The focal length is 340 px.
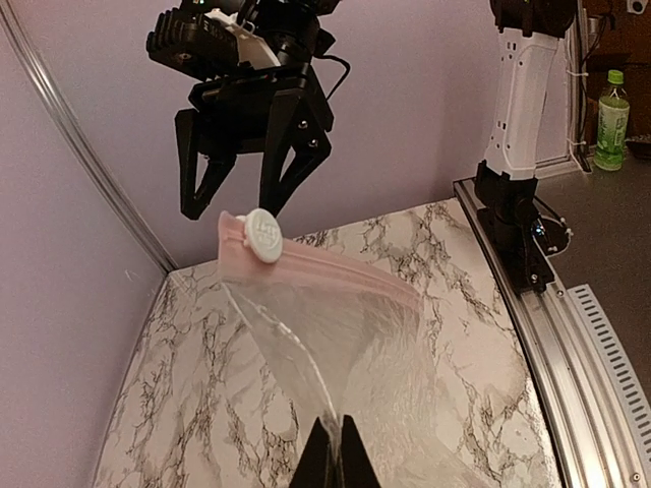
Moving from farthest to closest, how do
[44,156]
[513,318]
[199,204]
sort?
[44,156], [513,318], [199,204]

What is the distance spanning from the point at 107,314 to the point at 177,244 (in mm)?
259

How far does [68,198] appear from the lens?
56.7 cm

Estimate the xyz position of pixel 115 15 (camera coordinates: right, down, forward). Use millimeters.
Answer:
(-400, -434, 444)

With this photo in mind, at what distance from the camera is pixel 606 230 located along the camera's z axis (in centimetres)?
45.7

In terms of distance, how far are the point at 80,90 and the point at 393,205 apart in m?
0.724

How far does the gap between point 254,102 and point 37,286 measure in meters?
0.567

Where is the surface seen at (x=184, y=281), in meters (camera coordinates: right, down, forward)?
(-0.344, 0.071, 0.752)

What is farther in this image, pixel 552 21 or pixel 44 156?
pixel 44 156

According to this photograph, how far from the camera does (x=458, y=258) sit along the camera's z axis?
539mm

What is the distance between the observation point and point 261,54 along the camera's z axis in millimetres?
197

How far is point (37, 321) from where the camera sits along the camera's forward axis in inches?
17.38

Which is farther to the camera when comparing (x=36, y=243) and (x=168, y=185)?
(x=168, y=185)

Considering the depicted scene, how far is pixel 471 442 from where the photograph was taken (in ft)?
1.078

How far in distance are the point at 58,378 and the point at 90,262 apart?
0.823ft

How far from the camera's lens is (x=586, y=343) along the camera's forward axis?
0.352 metres

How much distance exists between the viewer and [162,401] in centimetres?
51.2

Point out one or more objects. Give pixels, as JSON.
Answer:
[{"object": "white slider", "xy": [262, 235]}]
